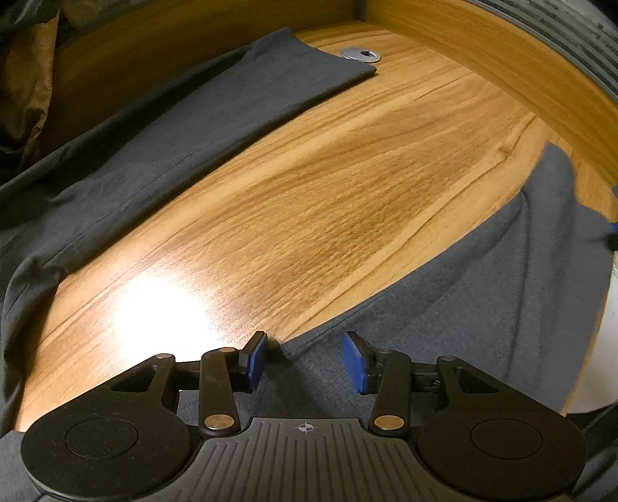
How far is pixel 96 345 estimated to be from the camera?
0.511 ft

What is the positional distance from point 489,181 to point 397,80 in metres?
0.182

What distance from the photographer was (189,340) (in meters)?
0.162

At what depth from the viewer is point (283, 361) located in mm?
154

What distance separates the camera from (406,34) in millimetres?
390

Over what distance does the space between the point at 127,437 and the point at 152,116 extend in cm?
33.0

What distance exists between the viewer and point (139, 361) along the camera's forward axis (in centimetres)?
15.3

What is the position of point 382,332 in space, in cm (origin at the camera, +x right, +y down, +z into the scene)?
(4.1, 4.0, 15.8)

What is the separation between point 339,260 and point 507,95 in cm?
42.2

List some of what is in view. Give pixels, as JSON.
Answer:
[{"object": "round metal cable grommet", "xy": [361, 55]}]

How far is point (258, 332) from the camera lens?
5.56 inches

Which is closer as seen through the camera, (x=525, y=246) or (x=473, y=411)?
(x=473, y=411)

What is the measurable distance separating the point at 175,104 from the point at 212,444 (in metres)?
0.346

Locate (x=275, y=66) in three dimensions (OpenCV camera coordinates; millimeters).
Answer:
(-46, -251, 302)

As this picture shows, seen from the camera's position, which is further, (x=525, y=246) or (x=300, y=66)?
(x=300, y=66)

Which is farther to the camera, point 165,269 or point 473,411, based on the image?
point 165,269

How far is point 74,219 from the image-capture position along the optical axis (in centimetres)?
19.1

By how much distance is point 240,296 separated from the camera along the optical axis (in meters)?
0.175
